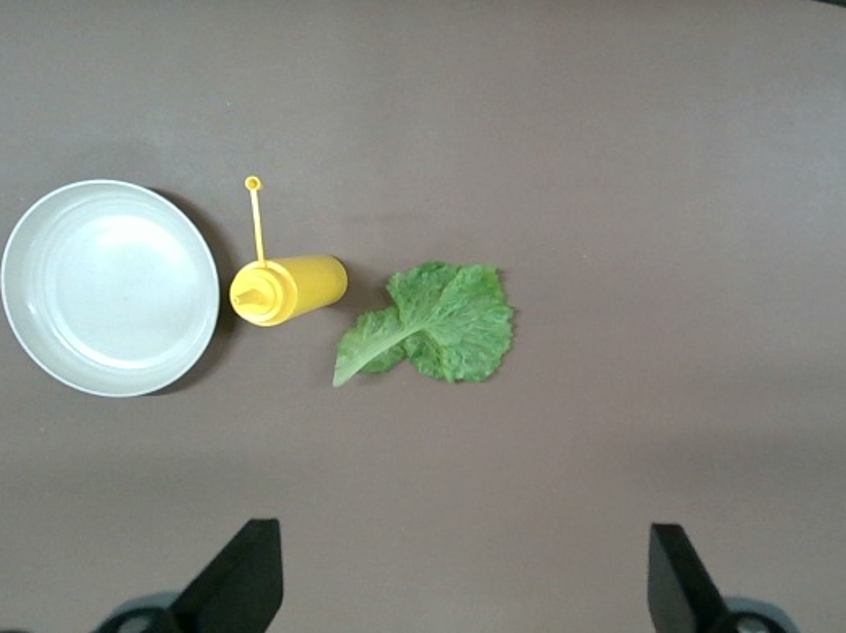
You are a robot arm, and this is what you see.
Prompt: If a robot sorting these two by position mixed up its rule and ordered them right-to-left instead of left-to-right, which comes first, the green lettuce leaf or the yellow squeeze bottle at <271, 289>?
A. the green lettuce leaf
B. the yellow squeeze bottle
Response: A. the green lettuce leaf

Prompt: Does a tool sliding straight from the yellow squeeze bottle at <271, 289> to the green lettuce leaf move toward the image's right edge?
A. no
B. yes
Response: B. yes

